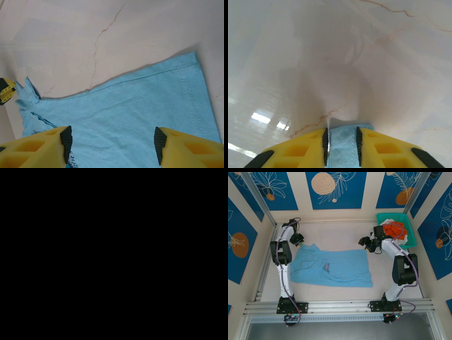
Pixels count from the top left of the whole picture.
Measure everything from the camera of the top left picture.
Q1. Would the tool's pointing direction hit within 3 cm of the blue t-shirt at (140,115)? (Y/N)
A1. N

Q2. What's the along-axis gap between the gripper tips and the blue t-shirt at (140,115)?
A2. 0.086 m.

